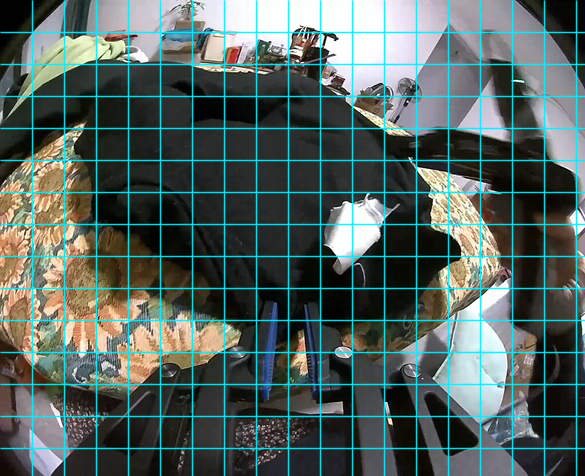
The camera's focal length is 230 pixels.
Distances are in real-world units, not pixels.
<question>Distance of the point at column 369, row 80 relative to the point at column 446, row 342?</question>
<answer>Around 281.0 centimeters</answer>
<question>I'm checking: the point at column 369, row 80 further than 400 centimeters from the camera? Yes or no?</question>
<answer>No</answer>
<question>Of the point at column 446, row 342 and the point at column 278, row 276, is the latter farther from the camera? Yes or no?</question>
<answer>No</answer>
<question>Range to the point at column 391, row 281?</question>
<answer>Around 14.2 centimeters</answer>
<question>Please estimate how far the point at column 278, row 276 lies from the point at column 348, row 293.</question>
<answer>Around 4.3 centimeters</answer>
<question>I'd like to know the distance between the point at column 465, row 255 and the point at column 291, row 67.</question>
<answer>Around 197.3 centimeters</answer>
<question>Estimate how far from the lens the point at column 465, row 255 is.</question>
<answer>Around 25.3 centimeters</answer>
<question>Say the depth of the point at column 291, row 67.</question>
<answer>Around 144.2 centimeters</answer>
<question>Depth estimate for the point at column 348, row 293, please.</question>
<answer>Around 12.5 centimeters</answer>
